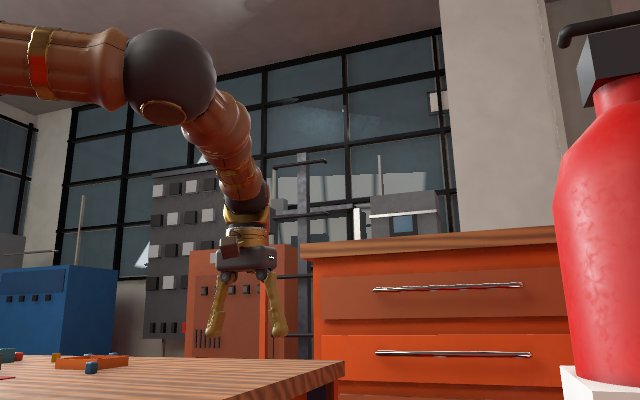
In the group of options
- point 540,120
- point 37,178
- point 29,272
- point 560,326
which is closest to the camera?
point 560,326

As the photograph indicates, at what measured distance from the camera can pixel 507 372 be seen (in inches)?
59.85

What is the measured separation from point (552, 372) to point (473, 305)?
0.31 metres

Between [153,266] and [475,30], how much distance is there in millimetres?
5414

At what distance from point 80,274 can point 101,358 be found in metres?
5.33

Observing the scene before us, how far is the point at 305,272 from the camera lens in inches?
178.06

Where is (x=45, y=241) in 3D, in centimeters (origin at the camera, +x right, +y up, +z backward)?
(-495.9, -75.0, -825.3)

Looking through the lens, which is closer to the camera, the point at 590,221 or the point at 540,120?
the point at 590,221

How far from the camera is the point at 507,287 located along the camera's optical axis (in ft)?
4.99

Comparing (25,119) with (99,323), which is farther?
(25,119)

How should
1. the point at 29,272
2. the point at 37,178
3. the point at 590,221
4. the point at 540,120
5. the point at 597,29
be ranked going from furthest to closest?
the point at 37,178 → the point at 29,272 → the point at 540,120 → the point at 597,29 → the point at 590,221

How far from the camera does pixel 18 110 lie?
28.588 ft

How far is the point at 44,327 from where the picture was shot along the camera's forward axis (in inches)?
228.99

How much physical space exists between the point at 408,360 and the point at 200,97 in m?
1.44

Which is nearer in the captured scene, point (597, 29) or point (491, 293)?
point (597, 29)

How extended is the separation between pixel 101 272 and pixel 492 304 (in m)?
6.07

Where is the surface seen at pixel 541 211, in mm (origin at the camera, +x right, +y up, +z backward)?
(1362, -71, -2808)

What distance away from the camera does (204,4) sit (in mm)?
5981

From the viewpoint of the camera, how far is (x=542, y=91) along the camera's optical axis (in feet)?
9.74

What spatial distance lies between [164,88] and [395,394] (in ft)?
5.01

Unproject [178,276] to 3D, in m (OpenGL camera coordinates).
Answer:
(-2.016, -1.090, -6.509)

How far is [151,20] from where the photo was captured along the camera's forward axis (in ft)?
20.61

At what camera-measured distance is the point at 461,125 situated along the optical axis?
3.10 m
